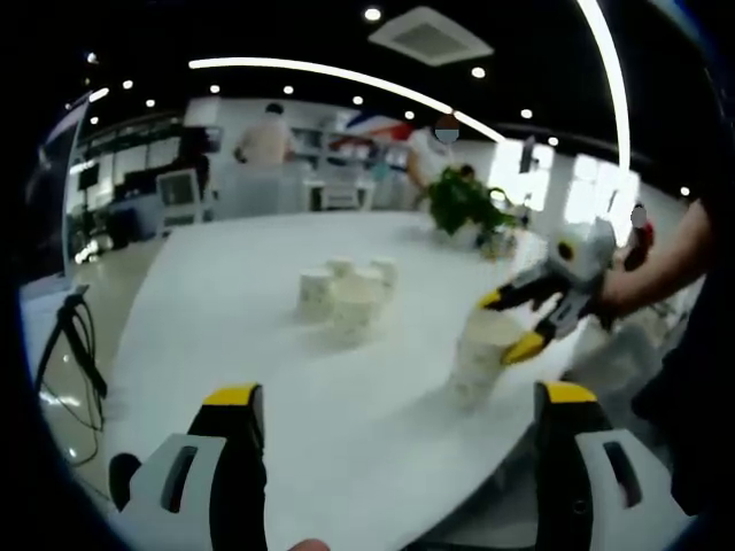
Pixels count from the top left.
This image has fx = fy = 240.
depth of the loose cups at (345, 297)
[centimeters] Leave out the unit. 33.0
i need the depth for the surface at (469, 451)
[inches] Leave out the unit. 8.5
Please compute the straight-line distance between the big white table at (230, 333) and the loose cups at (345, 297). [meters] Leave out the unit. 0.204
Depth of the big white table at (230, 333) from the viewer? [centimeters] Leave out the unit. 32.2
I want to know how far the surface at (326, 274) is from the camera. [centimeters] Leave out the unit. 37.5
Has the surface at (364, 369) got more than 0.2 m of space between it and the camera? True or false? True.
